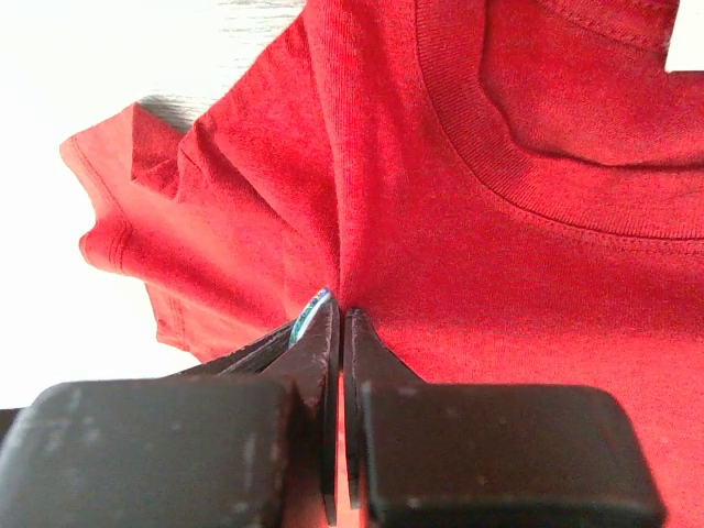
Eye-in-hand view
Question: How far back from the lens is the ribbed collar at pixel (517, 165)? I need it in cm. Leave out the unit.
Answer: 13.1

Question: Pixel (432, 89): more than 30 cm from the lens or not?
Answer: No

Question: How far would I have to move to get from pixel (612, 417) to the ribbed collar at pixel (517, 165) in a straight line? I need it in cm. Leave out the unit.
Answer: 11.0

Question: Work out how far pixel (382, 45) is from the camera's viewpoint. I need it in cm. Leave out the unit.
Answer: 12.6

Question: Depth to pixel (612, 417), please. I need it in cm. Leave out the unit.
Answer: 3.4

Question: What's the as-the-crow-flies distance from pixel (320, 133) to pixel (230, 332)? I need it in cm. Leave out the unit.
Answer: 14.5

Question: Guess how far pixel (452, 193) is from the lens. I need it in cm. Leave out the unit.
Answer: 14.4

